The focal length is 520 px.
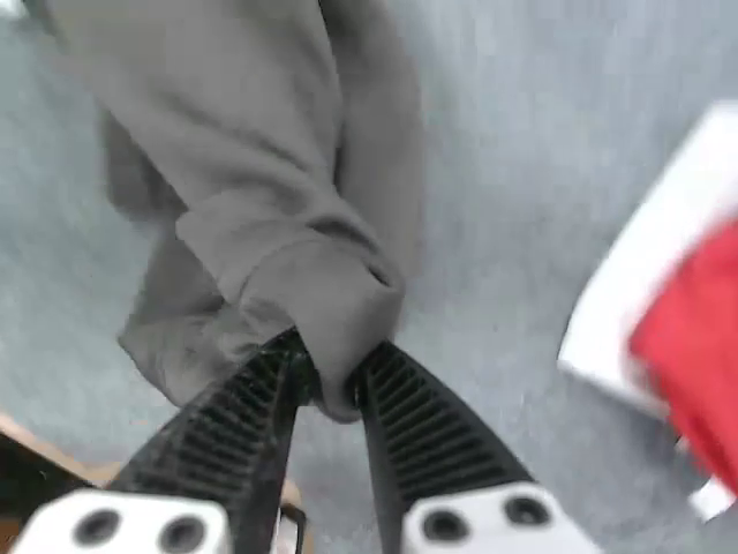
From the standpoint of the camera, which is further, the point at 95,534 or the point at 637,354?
the point at 637,354

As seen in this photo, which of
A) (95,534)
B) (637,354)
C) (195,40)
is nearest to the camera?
(95,534)

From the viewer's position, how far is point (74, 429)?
0.868 feet

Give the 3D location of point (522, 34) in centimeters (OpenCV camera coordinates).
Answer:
(7.3, -10.7, 23.8)

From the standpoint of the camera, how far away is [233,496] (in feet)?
0.266

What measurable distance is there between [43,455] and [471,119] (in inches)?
10.61

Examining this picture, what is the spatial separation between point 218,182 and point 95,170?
9.9cm

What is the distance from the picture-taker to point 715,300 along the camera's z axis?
237 mm

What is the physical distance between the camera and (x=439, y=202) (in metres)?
0.251

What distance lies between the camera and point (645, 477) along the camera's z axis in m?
0.293

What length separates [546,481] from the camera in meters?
0.290

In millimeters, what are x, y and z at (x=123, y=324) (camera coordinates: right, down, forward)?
(-115, 26, 254)

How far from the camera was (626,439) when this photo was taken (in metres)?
0.287

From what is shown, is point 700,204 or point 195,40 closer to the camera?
point 195,40

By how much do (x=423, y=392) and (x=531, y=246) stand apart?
0.568 feet

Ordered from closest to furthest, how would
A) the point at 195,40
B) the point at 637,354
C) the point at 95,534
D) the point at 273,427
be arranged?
the point at 95,534, the point at 273,427, the point at 195,40, the point at 637,354

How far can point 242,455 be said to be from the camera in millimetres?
89

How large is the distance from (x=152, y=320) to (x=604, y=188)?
0.736ft

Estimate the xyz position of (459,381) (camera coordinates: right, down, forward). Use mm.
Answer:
(51, 58, 273)

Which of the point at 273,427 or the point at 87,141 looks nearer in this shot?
the point at 273,427

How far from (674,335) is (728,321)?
0.032 metres

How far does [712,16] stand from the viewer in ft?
0.797

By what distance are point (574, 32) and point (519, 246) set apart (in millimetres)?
100
